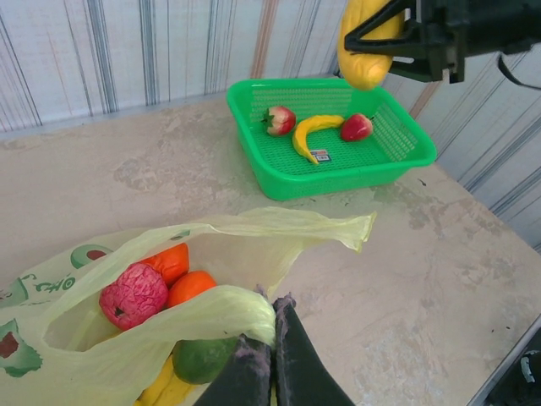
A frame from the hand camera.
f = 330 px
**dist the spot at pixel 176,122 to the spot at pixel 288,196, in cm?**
28.2

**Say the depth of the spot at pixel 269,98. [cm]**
66.4

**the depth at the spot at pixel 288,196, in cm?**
56.8

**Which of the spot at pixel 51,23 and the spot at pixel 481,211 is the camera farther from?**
spot at pixel 481,211

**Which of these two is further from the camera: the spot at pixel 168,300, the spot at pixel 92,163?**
spot at pixel 92,163

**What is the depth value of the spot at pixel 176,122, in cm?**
66.2

